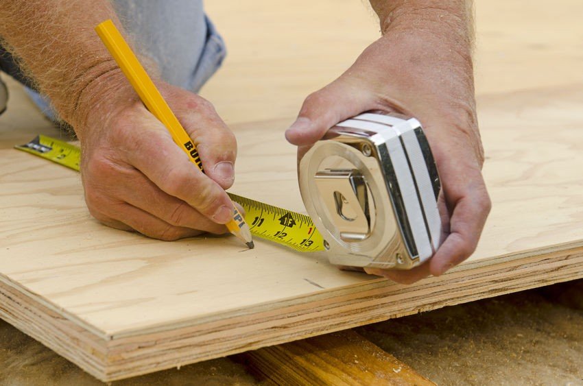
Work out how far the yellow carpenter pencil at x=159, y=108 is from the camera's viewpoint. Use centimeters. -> ~69.9 cm
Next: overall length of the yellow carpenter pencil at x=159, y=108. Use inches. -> ~6.5 in
